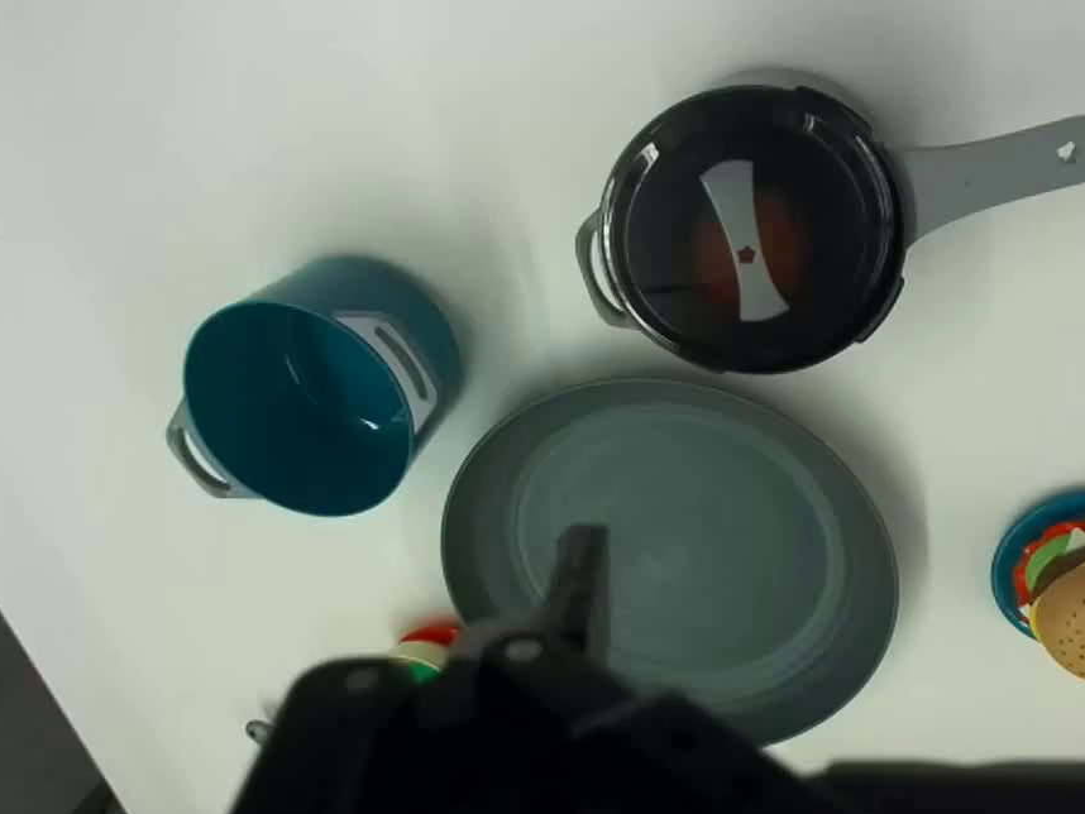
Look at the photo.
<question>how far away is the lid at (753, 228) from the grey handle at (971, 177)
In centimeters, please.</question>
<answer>Close to 8.2 centimeters.</answer>
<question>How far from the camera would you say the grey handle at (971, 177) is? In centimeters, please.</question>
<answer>That's 33.8 centimeters.</answer>
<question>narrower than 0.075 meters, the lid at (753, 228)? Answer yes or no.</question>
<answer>No</answer>
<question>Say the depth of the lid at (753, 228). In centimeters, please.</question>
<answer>Around 33.7 centimeters.</answer>
